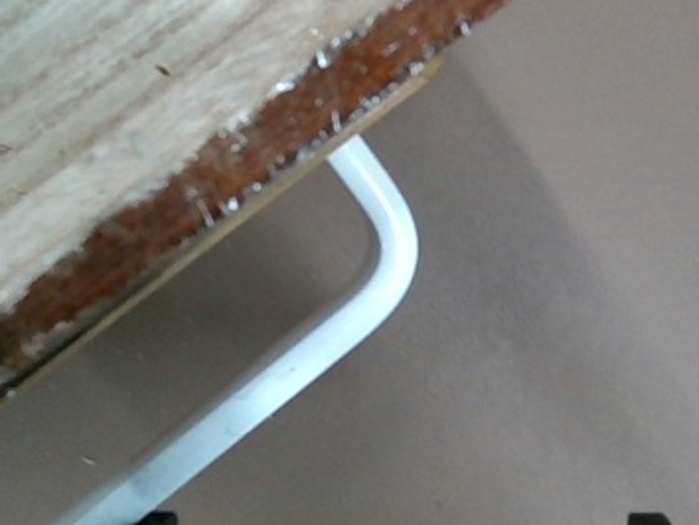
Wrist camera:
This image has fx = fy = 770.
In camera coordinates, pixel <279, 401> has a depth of 16.4cm.
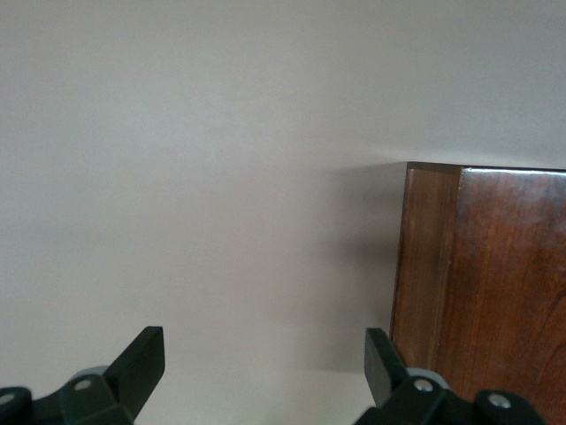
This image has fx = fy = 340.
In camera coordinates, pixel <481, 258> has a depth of 39.7cm.
